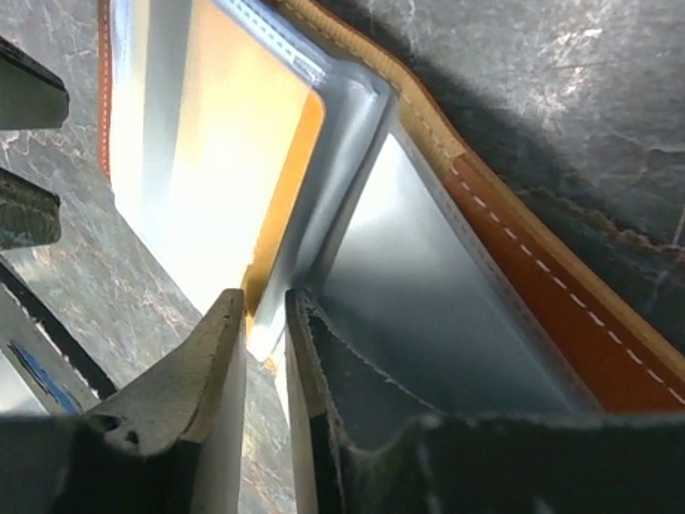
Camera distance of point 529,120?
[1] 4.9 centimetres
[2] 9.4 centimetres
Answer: [2] 9.4 centimetres
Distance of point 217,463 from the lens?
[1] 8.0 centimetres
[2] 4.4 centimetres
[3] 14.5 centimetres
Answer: [1] 8.0 centimetres
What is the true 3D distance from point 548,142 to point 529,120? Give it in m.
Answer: 0.004 metres
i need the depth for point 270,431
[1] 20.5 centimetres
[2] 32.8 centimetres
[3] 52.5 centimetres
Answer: [1] 20.5 centimetres
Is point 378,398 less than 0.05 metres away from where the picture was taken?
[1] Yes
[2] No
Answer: [2] No
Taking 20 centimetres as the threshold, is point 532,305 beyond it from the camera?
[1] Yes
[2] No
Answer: [2] No
